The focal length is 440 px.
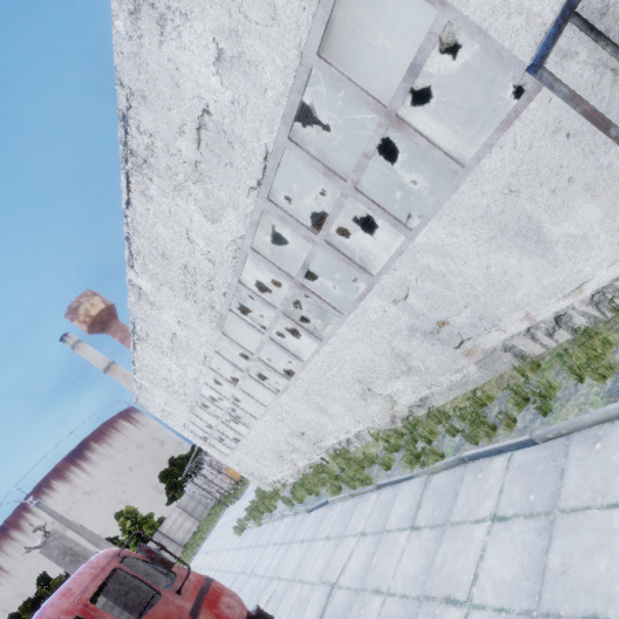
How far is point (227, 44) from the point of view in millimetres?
5941

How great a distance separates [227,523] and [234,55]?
30097 mm

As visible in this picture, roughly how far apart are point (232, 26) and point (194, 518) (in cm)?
5232

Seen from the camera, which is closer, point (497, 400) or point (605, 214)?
point (605, 214)

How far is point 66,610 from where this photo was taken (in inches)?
194

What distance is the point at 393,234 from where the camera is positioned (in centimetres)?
2073

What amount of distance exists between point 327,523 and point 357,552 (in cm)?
283

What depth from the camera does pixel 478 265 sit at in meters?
6.14

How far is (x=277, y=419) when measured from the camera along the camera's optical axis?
46.5 ft

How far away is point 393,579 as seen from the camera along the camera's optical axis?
6289mm

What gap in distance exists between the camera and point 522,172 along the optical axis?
16.3 ft

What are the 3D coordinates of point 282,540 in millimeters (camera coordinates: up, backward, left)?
(-7293, -13708, 820)

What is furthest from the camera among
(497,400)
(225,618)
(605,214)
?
(497,400)

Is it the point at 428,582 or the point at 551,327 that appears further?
the point at 551,327

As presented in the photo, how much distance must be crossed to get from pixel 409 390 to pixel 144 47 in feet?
24.7

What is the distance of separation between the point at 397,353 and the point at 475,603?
4671 mm

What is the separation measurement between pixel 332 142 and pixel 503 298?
14.4 meters

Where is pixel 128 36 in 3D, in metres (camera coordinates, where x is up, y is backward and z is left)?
(3.89, -6.73, 2.55)

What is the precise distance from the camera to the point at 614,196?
181 inches

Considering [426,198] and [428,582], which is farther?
[426,198]

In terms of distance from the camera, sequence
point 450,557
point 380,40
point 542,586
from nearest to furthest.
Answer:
point 542,586 → point 450,557 → point 380,40

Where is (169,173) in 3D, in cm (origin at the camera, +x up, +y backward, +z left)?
(246, -840, 251)

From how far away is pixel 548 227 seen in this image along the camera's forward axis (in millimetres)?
5212
